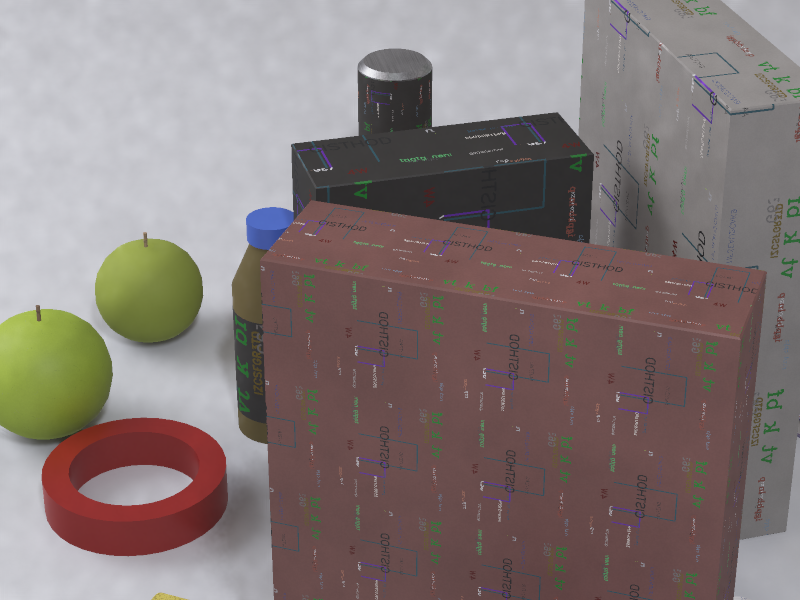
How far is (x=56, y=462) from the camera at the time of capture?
1160 millimetres

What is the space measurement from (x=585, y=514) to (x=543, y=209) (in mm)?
306

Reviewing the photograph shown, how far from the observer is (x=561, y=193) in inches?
43.44

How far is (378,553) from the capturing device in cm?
88.1

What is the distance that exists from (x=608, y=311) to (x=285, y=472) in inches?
6.93

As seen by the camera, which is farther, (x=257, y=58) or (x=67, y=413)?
(x=257, y=58)

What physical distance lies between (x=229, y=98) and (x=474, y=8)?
0.300m

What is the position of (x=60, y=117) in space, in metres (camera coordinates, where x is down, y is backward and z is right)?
(-0.152, -1.646, -0.282)

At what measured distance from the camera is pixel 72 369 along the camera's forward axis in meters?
1.185

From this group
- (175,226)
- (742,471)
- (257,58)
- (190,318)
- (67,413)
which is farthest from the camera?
(257,58)

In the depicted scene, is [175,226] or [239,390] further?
[175,226]

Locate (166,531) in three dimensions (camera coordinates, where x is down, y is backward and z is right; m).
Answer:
(0.131, -1.118, -0.132)

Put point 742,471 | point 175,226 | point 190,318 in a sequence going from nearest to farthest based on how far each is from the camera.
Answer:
point 742,471 → point 190,318 → point 175,226

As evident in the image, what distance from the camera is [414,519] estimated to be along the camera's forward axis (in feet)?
2.837

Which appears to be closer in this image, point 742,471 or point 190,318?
point 742,471

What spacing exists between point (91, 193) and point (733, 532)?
78.9 cm

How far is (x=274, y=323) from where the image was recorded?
0.840 meters

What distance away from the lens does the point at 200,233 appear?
4.802 feet

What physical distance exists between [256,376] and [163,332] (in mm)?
128

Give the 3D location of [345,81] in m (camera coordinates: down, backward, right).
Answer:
(-0.189, -1.711, -0.047)

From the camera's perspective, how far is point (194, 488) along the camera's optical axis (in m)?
1.136

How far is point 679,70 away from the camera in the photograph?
41.24 inches

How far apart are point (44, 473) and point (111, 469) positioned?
56 millimetres
